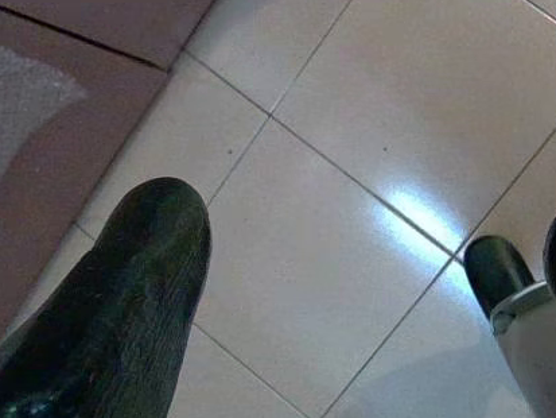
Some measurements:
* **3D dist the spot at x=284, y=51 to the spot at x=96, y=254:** 627 mm
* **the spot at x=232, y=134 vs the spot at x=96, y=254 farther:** The spot at x=232, y=134
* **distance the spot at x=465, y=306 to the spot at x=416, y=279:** 67 mm
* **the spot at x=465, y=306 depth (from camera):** 648 mm
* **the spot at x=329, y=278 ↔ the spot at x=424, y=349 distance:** 148 mm
